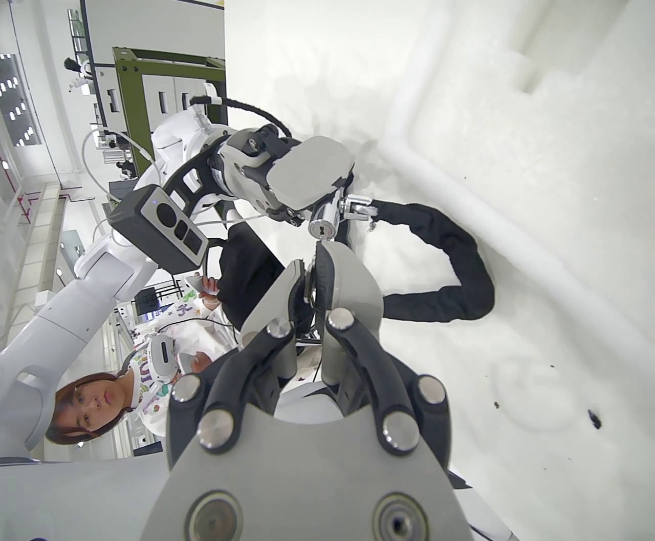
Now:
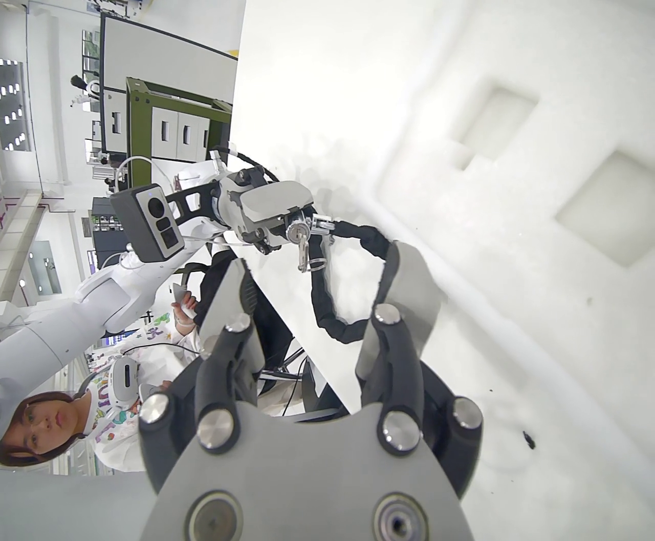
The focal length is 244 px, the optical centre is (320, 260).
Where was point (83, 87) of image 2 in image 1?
[77, 69]
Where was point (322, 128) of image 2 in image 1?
[330, 65]
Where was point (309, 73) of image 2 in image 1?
out of view
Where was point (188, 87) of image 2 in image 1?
[180, 50]
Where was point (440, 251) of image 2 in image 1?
[498, 205]
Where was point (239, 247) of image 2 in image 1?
[255, 219]
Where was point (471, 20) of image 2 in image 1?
out of view
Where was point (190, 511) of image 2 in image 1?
on the gripper
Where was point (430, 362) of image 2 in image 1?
[476, 335]
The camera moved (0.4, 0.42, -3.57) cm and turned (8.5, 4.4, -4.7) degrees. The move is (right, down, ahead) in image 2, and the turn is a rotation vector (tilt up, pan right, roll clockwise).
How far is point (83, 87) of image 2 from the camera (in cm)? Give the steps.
Match in image 1: (77, 69)
Lens distortion: too large to triangulate
Estimated depth: about 362.6 cm
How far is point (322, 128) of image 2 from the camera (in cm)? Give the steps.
Match in image 1: (330, 65)
Lens distortion: too large to triangulate
Estimated depth: about 32.1 cm
